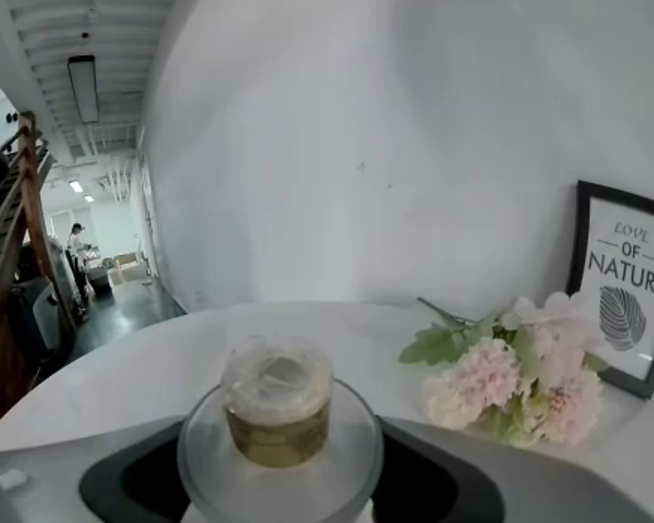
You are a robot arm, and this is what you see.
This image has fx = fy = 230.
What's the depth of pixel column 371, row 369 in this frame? 7.3 inches
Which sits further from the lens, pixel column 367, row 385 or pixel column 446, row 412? Pixel column 367, row 385
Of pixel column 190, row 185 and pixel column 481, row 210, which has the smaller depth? Pixel column 481, row 210
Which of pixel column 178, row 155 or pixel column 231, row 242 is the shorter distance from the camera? Pixel column 231, row 242
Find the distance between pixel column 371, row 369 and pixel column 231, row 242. 32.4 inches
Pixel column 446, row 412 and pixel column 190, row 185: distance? 54.5 inches
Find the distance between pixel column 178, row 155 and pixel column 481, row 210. 60.4 inches
